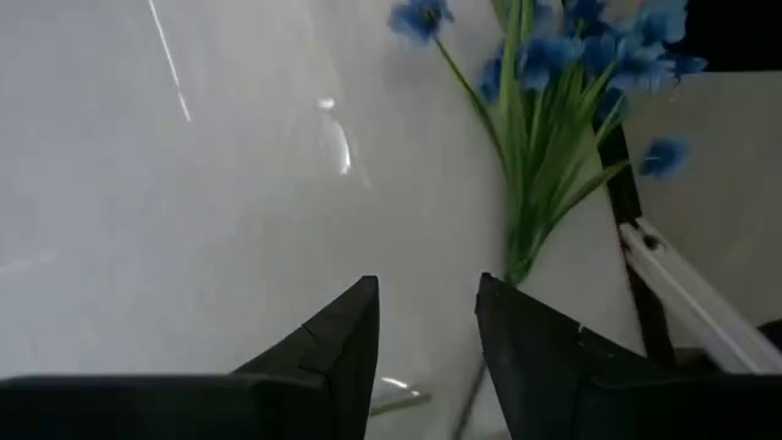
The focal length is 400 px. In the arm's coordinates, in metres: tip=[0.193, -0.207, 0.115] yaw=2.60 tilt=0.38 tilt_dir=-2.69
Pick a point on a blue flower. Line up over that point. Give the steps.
Blue flower: pixel (666, 152)
Going straight down, the gripper lands at: (365, 248)
Offset right in the picture ≈ 0.215 m
Offset up in the picture ≈ 0.063 m
Picture right, in the arm's axes = (cos(yaw), sin(yaw)) = (cos(2.60), sin(2.60)) = (-0.857, 0.516)
Picture up, in the arm's axes = (-sin(yaw), cos(yaw)) = (-0.516, -0.857)
Move = offset right × picture right + offset up × picture up = 0.215 × (-0.857, 0.516) + 0.063 × (-0.516, -0.857) = (-0.217, 0.057) m
New position = tip + move = (0.193, -0.207) + (-0.217, 0.057) = (-0.024, -0.150) m
Distance to move = √((-0.217)² + 0.057²) = 0.224 m
Already lined up (within 0.02 m)? 0.224 ≥ 0.02, so no
